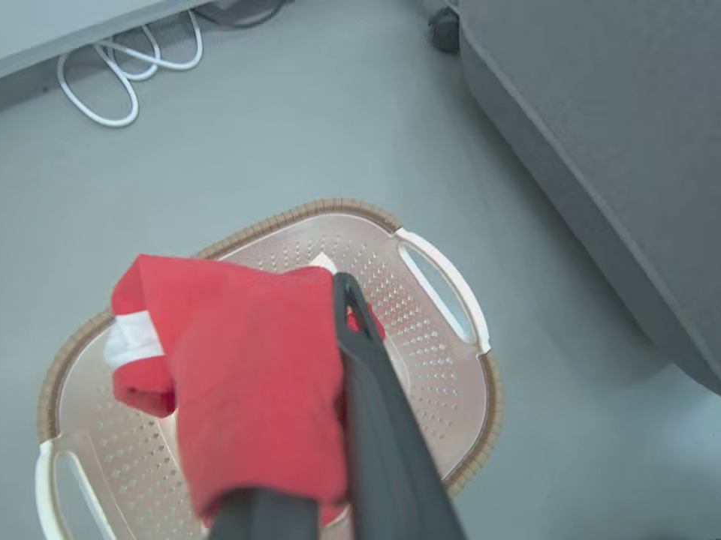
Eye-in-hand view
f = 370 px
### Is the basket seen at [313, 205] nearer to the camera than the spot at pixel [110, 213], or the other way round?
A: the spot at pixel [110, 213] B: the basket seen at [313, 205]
B: the basket seen at [313, 205]

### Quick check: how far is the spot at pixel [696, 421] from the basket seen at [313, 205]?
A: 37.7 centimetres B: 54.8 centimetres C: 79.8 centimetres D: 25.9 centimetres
B: 54.8 centimetres

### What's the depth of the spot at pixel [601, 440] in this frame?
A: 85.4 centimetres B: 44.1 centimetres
B: 44.1 centimetres

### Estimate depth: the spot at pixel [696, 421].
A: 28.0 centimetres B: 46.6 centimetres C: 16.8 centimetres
B: 46.6 centimetres

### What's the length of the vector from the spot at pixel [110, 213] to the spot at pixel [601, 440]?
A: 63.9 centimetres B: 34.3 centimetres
A: 63.9 centimetres

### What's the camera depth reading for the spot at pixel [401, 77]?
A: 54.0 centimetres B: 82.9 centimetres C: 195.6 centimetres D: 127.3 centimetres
A: 54.0 centimetres

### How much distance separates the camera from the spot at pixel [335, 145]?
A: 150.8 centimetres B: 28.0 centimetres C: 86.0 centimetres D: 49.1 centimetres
D: 49.1 centimetres

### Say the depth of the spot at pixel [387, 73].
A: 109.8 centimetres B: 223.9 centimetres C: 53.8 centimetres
C: 53.8 centimetres

